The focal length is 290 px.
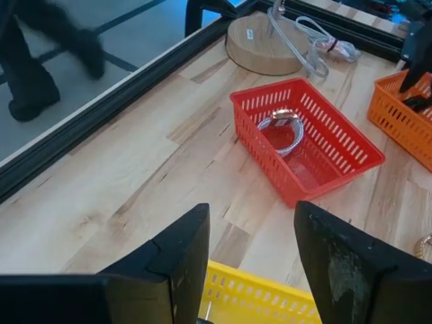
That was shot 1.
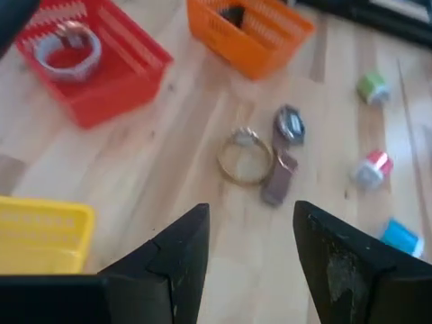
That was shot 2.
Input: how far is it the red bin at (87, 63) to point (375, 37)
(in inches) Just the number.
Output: 19.5
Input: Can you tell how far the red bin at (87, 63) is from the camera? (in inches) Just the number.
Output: 12.5
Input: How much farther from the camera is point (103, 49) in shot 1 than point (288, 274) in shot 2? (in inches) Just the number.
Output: 69.4
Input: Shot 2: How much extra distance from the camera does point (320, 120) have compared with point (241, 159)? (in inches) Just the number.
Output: 2.3
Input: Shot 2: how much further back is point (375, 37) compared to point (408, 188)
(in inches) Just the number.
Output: 7.7
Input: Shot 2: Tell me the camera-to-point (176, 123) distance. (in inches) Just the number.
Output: 12.7
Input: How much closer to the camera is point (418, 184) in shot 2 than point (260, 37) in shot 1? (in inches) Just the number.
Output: 5.8
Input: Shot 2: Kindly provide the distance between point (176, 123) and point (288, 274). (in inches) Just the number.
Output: 7.5
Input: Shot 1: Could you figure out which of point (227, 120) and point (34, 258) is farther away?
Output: point (227, 120)
